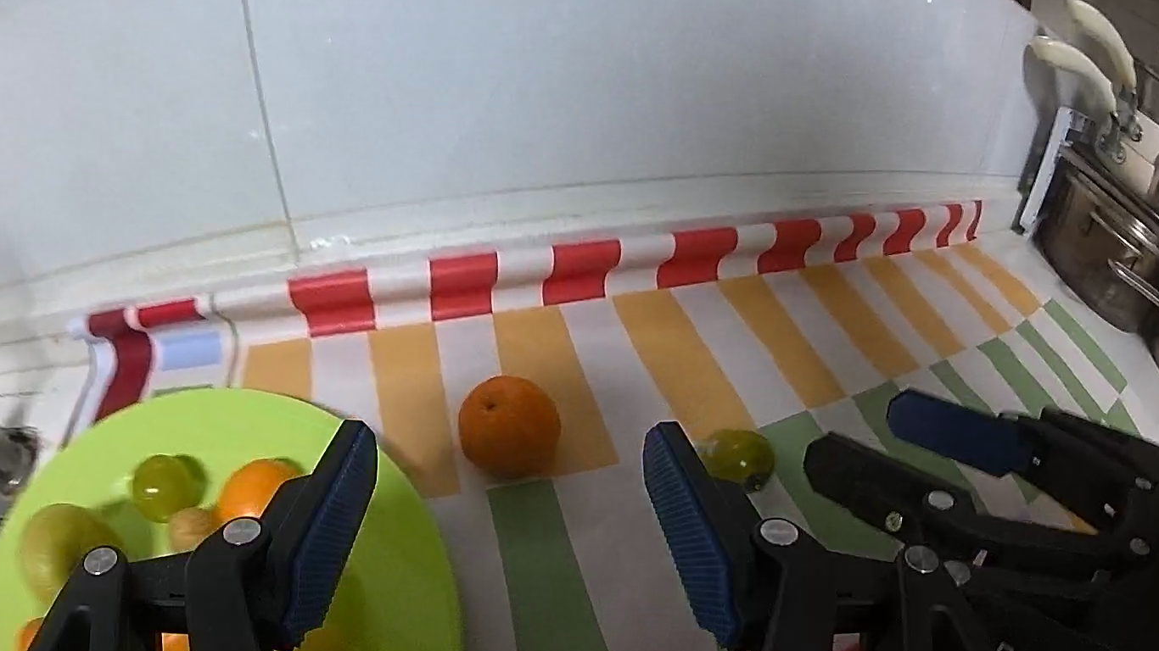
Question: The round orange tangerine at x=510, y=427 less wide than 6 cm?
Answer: yes

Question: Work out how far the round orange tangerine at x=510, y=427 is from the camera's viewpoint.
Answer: approx. 19.4 cm

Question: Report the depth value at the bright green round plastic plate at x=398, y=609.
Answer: approx. 14.9 cm

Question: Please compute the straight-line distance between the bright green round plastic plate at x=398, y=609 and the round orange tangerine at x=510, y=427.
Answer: approx. 8.0 cm

